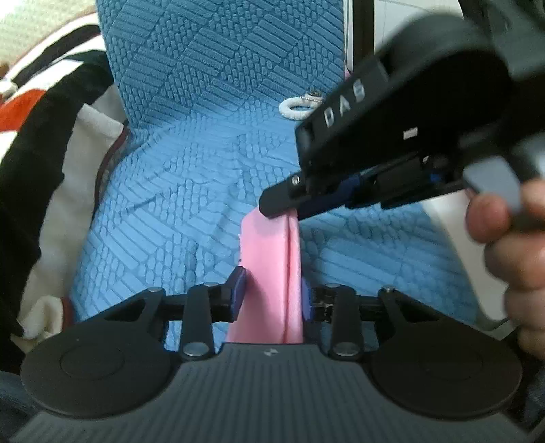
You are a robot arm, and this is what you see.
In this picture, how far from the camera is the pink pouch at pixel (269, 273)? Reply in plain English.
It's roughly 13.9 centimetres from the lens.

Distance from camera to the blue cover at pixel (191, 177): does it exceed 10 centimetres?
Yes.

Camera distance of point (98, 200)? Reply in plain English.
Depth: 29.3 centimetres.

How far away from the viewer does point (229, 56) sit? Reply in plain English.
About 31.7 centimetres.

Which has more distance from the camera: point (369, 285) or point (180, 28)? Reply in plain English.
point (180, 28)

